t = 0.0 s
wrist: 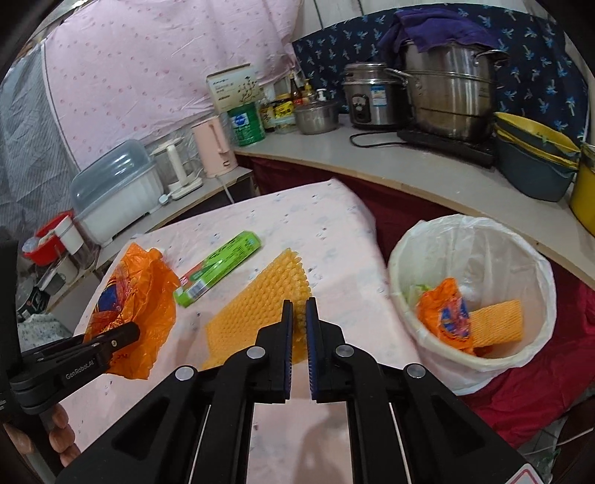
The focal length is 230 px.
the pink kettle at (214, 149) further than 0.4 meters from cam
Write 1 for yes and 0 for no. 1
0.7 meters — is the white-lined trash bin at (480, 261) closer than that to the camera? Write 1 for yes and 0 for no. 1
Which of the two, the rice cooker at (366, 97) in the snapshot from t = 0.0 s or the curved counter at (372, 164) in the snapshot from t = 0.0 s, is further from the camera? The rice cooker
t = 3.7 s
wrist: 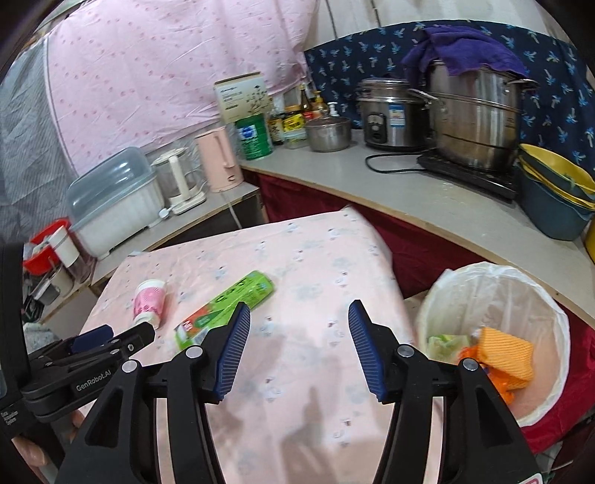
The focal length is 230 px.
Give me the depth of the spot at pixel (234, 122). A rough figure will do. 0.82 meters
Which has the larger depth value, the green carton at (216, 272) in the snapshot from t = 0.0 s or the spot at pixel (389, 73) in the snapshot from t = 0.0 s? The spot at pixel (389, 73) in the snapshot from t = 0.0 s
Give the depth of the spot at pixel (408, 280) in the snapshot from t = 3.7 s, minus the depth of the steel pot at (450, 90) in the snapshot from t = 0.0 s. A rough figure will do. 0.27 meters
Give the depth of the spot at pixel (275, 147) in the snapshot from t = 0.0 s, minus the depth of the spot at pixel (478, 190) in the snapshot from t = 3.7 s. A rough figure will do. 0.38 meters
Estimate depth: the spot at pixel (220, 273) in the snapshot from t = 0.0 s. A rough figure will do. 0.35 meters
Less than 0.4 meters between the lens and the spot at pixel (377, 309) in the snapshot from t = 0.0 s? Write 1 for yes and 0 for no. 1
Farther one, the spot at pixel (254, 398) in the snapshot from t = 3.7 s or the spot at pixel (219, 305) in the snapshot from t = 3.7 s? The spot at pixel (219, 305) in the snapshot from t = 3.7 s
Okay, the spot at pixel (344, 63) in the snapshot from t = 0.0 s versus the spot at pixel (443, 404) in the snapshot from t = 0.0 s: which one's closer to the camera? The spot at pixel (443, 404) in the snapshot from t = 0.0 s
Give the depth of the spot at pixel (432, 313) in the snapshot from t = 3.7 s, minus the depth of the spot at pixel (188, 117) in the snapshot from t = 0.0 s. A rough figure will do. -0.61 meters
